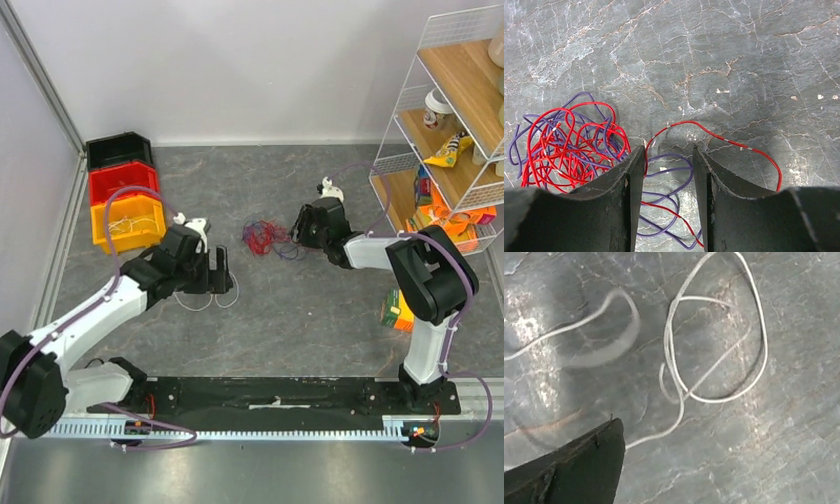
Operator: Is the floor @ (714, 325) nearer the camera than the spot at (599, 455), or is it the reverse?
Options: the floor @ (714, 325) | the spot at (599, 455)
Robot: the spot at (599, 455)
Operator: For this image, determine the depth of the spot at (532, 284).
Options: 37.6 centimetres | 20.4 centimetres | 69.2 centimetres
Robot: 20.4 centimetres
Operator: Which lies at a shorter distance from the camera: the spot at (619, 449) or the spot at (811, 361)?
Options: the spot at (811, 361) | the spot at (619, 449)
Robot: the spot at (619, 449)
